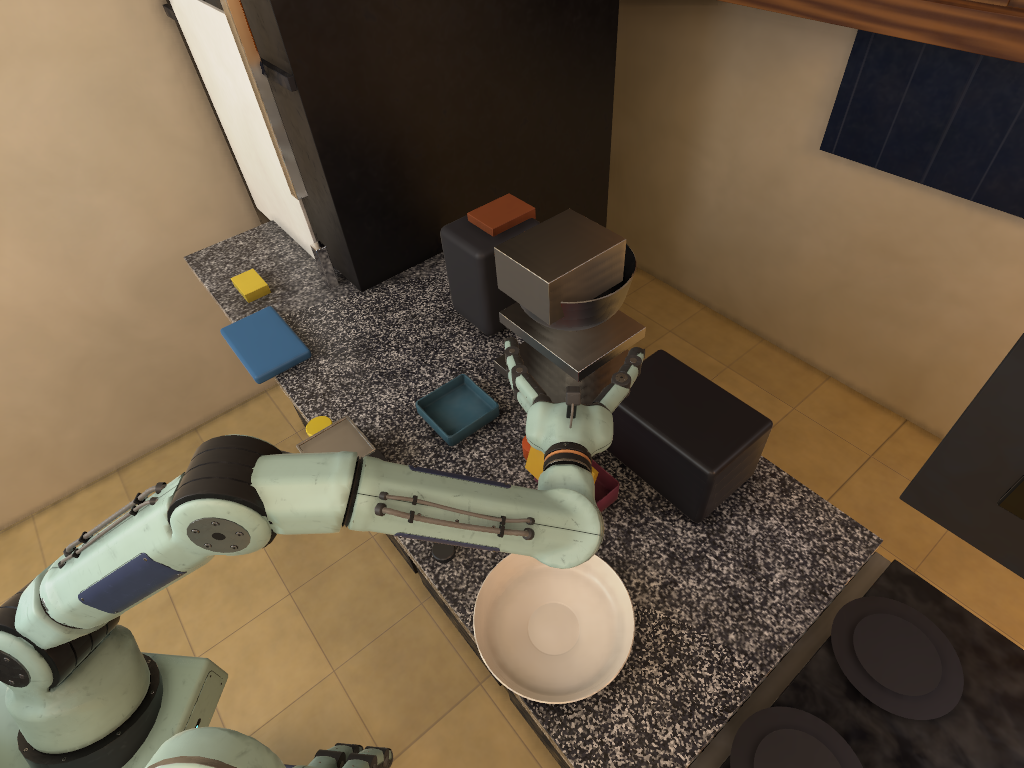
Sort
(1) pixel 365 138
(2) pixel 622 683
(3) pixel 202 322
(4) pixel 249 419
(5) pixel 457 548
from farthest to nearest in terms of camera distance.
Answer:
(4) pixel 249 419 → (3) pixel 202 322 → (1) pixel 365 138 → (5) pixel 457 548 → (2) pixel 622 683

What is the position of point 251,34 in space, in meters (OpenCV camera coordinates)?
(-0.547, -0.734, 1.236)

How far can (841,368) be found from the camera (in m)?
2.498

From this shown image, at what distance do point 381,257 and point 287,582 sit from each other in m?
1.210

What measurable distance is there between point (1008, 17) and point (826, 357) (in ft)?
4.890

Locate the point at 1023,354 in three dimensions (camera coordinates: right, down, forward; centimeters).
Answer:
(32.1, -1.9, 36.9)

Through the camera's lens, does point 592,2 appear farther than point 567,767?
Yes

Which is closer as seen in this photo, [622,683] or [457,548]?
[622,683]

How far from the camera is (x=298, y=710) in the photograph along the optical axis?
1786mm

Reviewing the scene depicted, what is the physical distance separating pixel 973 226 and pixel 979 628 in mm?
1447

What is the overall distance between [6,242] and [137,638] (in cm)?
133.4

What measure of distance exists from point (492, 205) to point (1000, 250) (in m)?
1.618

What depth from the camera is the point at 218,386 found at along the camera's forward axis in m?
2.566

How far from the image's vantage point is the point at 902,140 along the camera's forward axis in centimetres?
185.2

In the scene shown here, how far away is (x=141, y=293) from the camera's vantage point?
2.154 metres

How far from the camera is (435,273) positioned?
171.6cm

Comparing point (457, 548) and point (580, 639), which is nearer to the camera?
point (580, 639)

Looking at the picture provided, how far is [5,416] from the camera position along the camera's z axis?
208.6 cm

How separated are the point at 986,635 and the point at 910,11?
132.9 cm

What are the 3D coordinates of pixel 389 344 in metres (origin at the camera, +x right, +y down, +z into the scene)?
(-0.316, -0.102, 1.517)

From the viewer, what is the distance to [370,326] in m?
1.572

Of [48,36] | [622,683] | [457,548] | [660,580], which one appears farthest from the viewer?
[48,36]

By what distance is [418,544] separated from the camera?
3.679ft
